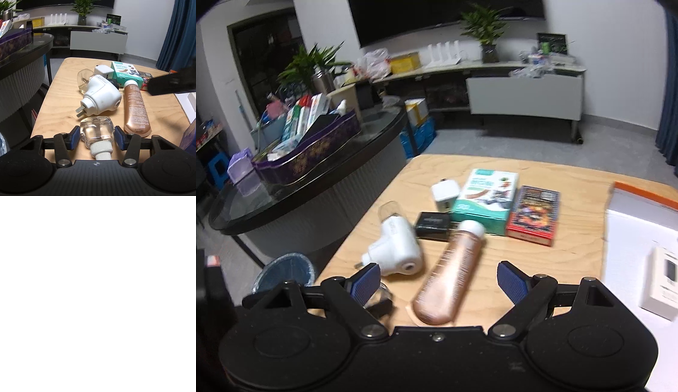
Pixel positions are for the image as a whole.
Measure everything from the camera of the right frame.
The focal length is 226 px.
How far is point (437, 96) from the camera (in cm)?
129.7
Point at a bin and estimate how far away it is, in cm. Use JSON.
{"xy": [285, 271], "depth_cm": 48.1}
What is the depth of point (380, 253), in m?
0.23
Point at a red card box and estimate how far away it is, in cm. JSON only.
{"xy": [535, 215], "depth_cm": 26.3}
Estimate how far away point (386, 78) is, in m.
1.27
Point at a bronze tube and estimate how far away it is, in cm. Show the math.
Pixel: (452, 274)
Endpoints: (435, 265), (471, 281)
Size in the image = √((471 − 435)² + (281 − 265)²) = 39 px
Real size ≈ 4.2 cm
Distance = focal length × real size ÷ size in the image = 226 × 4.2 ÷ 39 = 24.3 cm
